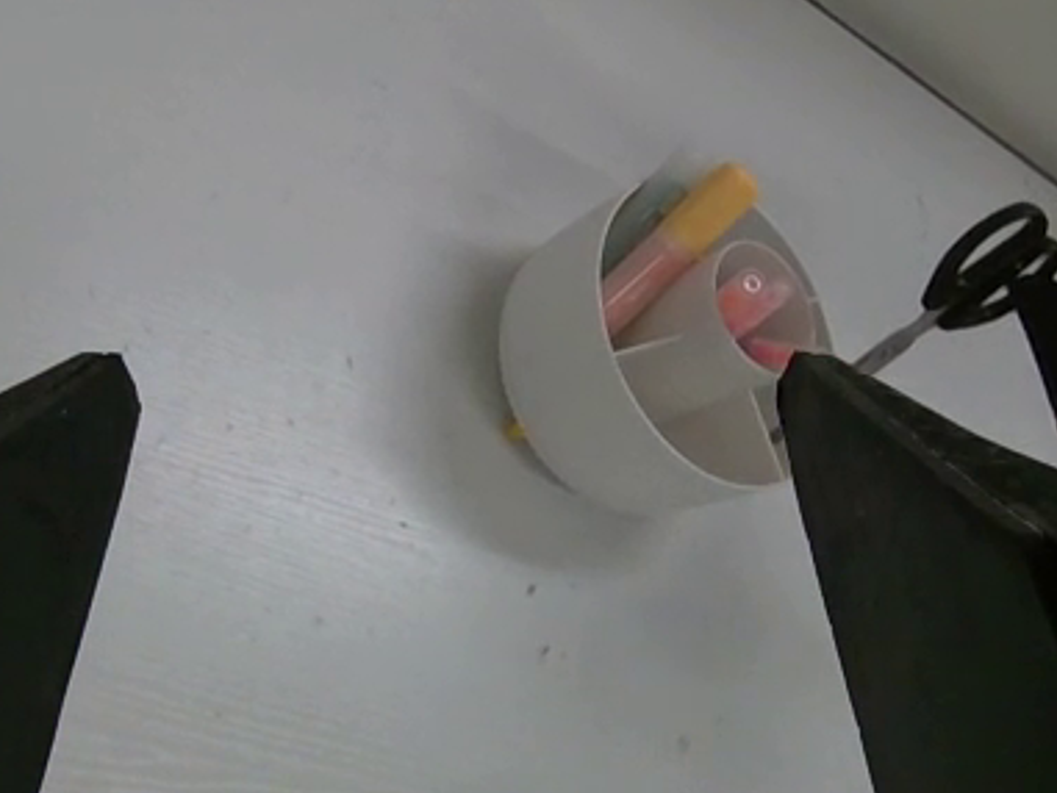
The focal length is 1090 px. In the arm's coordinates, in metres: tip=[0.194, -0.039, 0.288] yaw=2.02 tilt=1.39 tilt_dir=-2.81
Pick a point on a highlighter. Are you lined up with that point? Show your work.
Highlighter: pixel (714, 198)
Spot straight below the gripper: (9, 620)
Error right in the picture ~ 0.227 m
Error up in the picture ~ 0.176 m
Picture right, in the arm's axes = (cos(yaw), sin(yaw)) = (cos(2.02), sin(2.02)) = (-0.434, 0.901)
Picture up, in the arm's axes = (-sin(yaw), cos(yaw)) = (-0.901, -0.434)
Move = error right * picture right + error up * picture up = 0.227 * (-0.434, 0.901) + 0.176 * (-0.901, -0.434) = (-0.257, 0.128) m
Target = tip + move = (0.194, -0.039) + (-0.257, 0.128) = (-0.063, 0.089) m
Length of the move = sqrt((-0.257)**2 + 0.128**2) = 0.287 m
Lined up (within 0.02 m)? 0.287 >= 0.02, so no
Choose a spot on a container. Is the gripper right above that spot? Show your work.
Container: pixel (575, 381)
Spot straight below the gripper: (9, 620)
Error right in the picture ~ 0.192 m
Error up in the picture ~ 0.104 m
Picture right, in the arm's axes = (cos(yaw), sin(yaw)) = (cos(2.02), sin(2.02)) = (-0.434, 0.901)
Picture up, in the arm's axes = (-sin(yaw), cos(yaw)) = (-0.901, -0.434)
Move = error right * picture right + error up * picture up = 0.192 * (-0.434, 0.901) + 0.104 * (-0.901, -0.434) = (-0.177, 0.128) m
Target = tip + move = (0.194, -0.039) + (-0.177, 0.128) = (0.017, 0.089) m
Length of the move = sqrt((-0.177)**2 + 0.128**2) = 0.218 m
Lined up (within 0.02 m)? 0.218 >= 0.02, so no
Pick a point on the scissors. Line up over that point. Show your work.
Scissors: pixel (983, 262)
Spot straight below the gripper: (9, 620)
Error right in the picture ~ 0.335 m
Error up in the picture ~ 0.155 m
Picture right, in the arm's axes = (cos(yaw), sin(yaw)) = (cos(2.02), sin(2.02)) = (-0.434, 0.901)
Picture up, in the arm's axes = (-sin(yaw), cos(yaw)) = (-0.901, -0.434)
Move = error right * picture right + error up * picture up = 0.335 * (-0.434, 0.901) + 0.155 * (-0.901, -0.434) = (-0.285, 0.235) m
Target = tip + move = (0.194, -0.039) + (-0.285, 0.235) = (-0.091, 0.196) m
Length of the move = sqrt((-0.285)**2 + 0.235**2) = 0.369 m
Lined up before the move (within 0.02 m)? 0.369 >= 0.02, so no
